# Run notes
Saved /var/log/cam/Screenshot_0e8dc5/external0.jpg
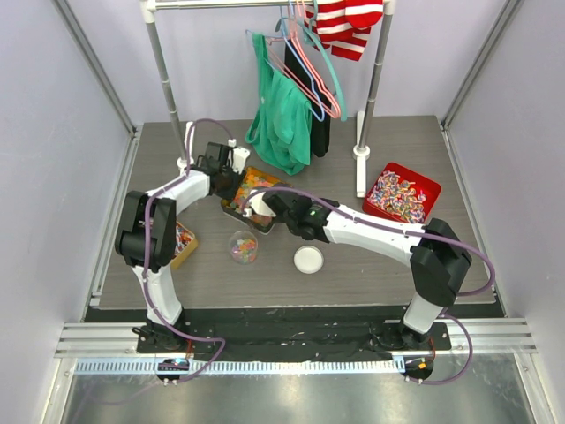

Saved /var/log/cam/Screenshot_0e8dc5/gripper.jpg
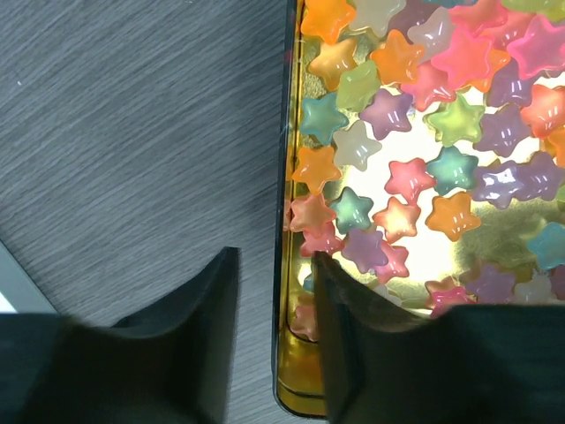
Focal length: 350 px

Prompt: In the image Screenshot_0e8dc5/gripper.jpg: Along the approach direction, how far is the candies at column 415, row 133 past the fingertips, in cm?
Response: 3.4 cm

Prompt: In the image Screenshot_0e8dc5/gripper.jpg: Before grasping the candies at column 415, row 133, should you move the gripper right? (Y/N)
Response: Y

